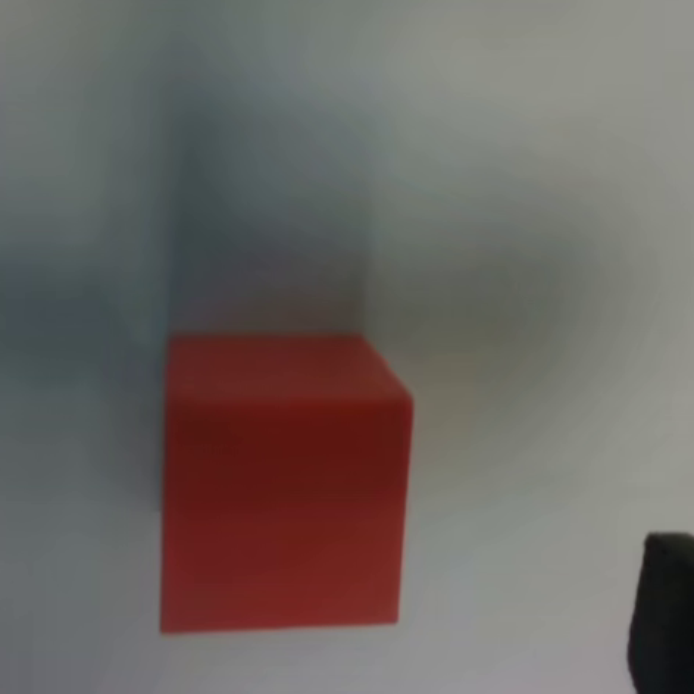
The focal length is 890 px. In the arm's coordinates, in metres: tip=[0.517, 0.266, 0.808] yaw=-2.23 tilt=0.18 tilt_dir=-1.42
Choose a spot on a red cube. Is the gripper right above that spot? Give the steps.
Red cube: pixel (281, 481)
Where the gripper would land: (302, 504)
Offset right in the image ≈ -0.003 m
Offset up in the image ≈ 0.004 m
Image right, in the arm's axes = (cos(yaw), sin(yaw)) = (cos(-2.23), sin(-2.23)) = (-0.612, -0.790)
Image up, in the arm's axes = (-sin(yaw), cos(yaw)) = (0.790, -0.612)
Move = offset right × image right + offset up × image up = -0.003 × (-0.612, -0.790) + 0.004 × (0.790, -0.612) = (0.005, 0.000) m
New position = tip + move = (0.517, 0.266) + (0.005, 0.000) = (0.522, 0.266) m
Distance to move = √(0.005² + 0.000²) = 0.005 m
Lined up (within 0.02 m)? 0.005 < 0.02, so yes
